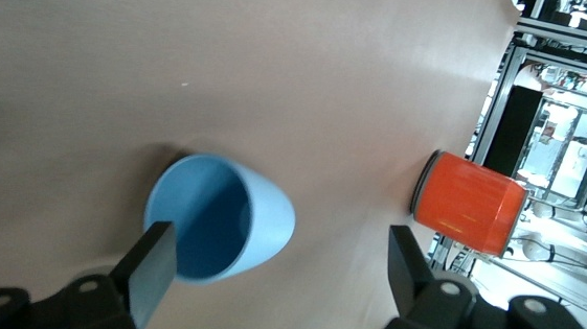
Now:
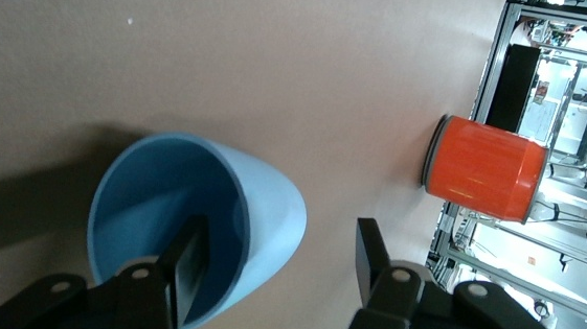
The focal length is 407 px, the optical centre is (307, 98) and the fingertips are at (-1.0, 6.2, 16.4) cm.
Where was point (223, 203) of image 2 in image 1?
[235, 205]
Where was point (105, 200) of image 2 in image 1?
[158, 197]
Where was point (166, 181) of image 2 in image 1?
[200, 187]
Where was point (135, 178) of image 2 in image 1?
[179, 183]
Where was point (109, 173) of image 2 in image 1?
[161, 180]
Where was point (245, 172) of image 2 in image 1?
[254, 186]
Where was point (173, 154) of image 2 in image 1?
[206, 168]
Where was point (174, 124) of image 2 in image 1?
[207, 148]
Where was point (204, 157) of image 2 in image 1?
[227, 172]
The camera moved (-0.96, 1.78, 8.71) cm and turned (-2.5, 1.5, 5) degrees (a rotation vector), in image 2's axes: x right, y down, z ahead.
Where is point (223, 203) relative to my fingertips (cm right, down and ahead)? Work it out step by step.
Same point in image 1: (235, 205)
Lens distortion: small
Without the rotation = (235, 205) rotated by (2.5, -1.5, -5) degrees = (234, 193)
Parallax in x = 234 − 223 = 11 px
Pixels from centre = 234 − 307 = -73 px
Depth = (focal length × move right − pixels from centre × move ahead) ÷ parallax = (407 × (-0.96) − (-73) × 8.71) ÷ 11 = (-390.72 − (-635.83)) ÷ 11 = 245.11 ÷ 11 = 22.3 cm
Right of the camera = (x − centre x) × depth ÷ focal length = (223 − 307) × 22.3 ÷ 407 = -4.6 cm
Down from the camera = (y − centre y) × depth ÷ focal length = (203 − 98) × 22.3 ÷ 407 = 5.8 cm
Offset = (right, down, depth) − fingertips = (-4.6, 5.8, 22.3) − (-1.0, 6.2, 16.4) = (-3.6, -0.4, 5.9) cm
Between the fingers? no
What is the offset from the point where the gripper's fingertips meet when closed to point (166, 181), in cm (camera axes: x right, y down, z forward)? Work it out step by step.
Same point in image 1: (200, 187)
Lens distortion: small
Without the rotation = (200, 187) rotated by (2.5, -1.5, -5) degrees = (197, 179)
Parallax in x = 197 − 166 = 31 px
Pixels from centre = 197 − 307 = -110 px
Depth = (focal length × move right − pixels from centre × move ahead) ÷ parallax = (407 × (-0.96) − (-110) × 8.71) ÷ 31 = (-390.72 − (-958.1)) ÷ 31 = 567.38 ÷ 31 = 18.3 cm
Right of the camera = (x − centre x) × depth ÷ focal length = (166 − 307) × 18.3 ÷ 407 = -6.3 cm
Down from the camera = (y − centre y) × depth ÷ focal length = (181 − 98) × 18.3 ÷ 407 = 3.7 cm
Offset = (right, down, depth) − fingertips = (-6.3, 3.7, 18.3) − (-1.0, 6.2, 16.4) = (-5.3, -2.5, 1.9) cm
Between the fingers? no
